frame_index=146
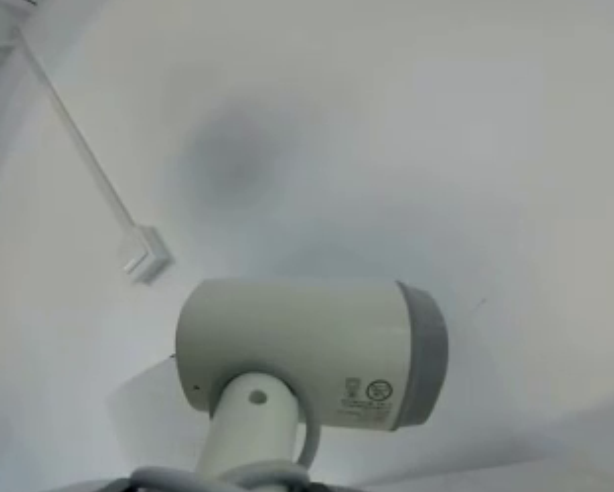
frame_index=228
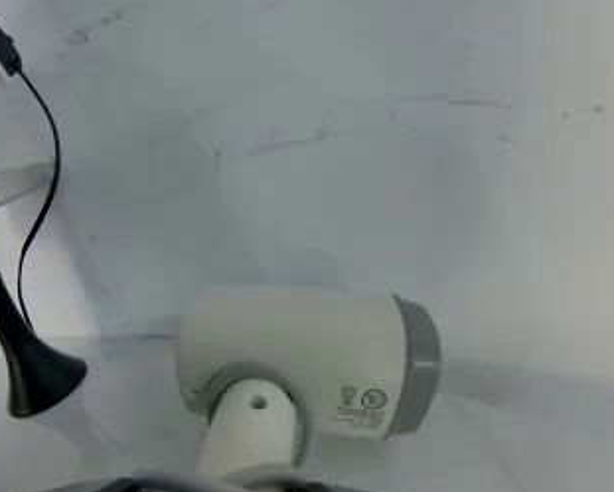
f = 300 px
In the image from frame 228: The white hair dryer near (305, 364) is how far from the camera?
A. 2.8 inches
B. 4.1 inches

B. 4.1 inches

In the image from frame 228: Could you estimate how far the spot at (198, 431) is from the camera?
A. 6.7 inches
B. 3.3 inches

A. 6.7 inches

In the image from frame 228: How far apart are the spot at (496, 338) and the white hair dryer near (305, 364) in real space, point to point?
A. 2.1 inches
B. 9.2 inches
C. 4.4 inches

B. 9.2 inches

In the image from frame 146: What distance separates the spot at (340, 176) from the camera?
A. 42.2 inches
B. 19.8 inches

B. 19.8 inches

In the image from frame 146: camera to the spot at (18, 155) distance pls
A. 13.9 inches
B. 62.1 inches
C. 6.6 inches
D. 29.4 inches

D. 29.4 inches

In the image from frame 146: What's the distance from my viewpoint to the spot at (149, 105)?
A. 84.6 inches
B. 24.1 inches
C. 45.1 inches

B. 24.1 inches

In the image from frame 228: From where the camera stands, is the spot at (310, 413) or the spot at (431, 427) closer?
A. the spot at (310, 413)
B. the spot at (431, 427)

A. the spot at (310, 413)

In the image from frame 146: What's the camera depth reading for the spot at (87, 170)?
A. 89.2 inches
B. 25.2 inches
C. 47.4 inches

B. 25.2 inches

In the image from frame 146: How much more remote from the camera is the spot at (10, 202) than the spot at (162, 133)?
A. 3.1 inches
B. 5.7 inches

B. 5.7 inches

